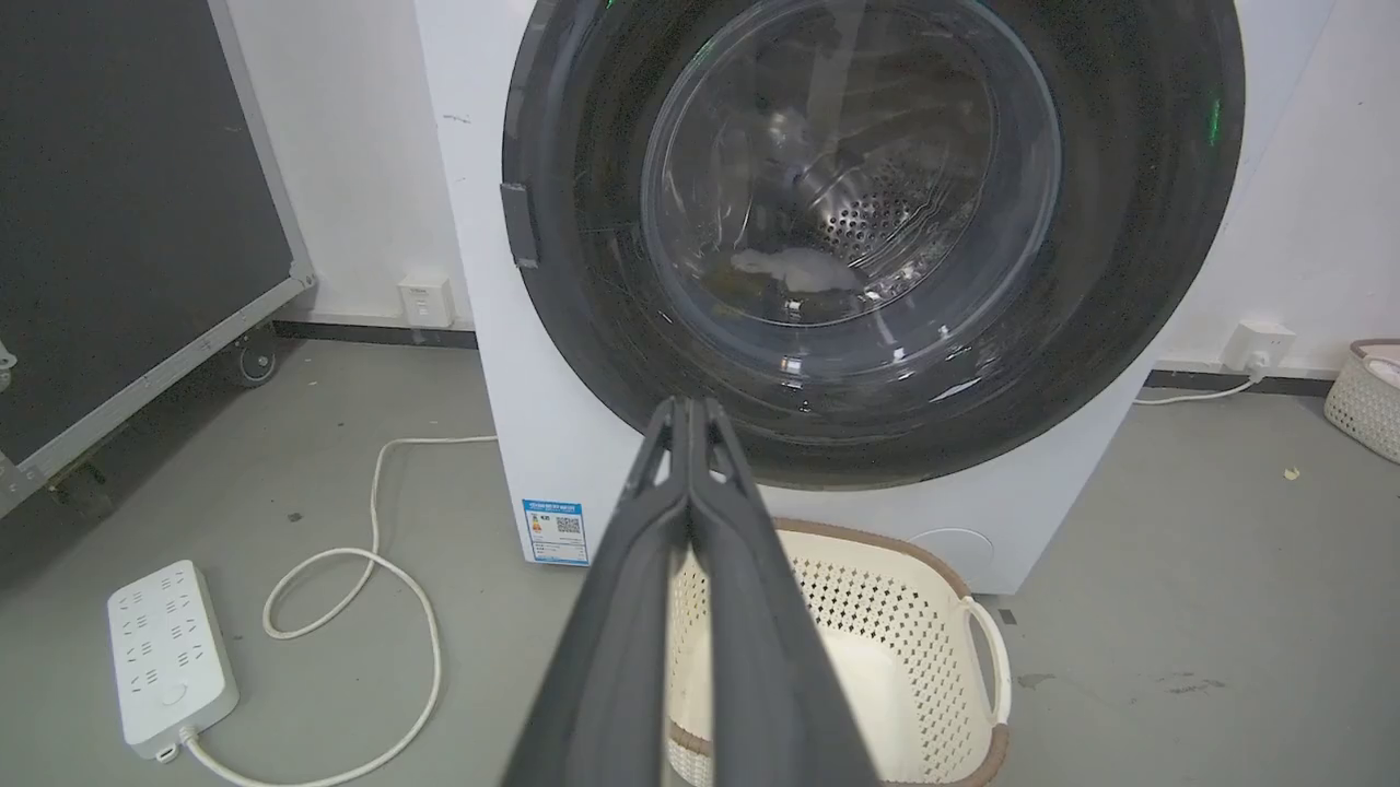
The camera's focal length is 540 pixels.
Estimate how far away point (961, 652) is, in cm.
49.3
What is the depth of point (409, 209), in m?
1.023
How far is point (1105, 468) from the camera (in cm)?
88.9
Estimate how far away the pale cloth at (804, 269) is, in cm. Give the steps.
True size ≈ 10.1 cm
Edges: (735, 269), (851, 269)
Size in pixels = 851 - 735 = 116 px
Distance = focal length × true size / size in pixels = 540 × 10.1 / 116 = 47.0 cm
